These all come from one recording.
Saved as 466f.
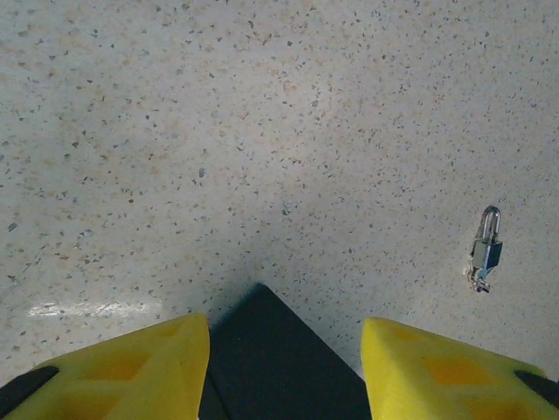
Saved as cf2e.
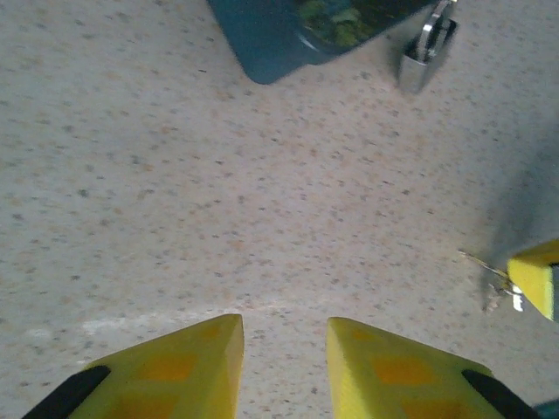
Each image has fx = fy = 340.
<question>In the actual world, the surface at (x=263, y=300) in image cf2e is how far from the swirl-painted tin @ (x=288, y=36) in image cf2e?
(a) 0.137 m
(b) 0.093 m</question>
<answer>(a) 0.137 m</answer>
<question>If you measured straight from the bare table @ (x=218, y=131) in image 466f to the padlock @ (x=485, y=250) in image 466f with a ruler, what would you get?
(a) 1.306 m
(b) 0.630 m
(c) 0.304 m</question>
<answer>(c) 0.304 m</answer>
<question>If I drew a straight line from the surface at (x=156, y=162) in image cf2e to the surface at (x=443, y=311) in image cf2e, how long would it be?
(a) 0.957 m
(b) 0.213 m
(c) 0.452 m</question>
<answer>(b) 0.213 m</answer>
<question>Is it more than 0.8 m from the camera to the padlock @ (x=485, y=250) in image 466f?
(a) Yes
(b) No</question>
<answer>(b) No</answer>
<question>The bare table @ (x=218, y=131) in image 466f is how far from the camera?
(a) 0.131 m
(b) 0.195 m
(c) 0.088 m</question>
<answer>(b) 0.195 m</answer>
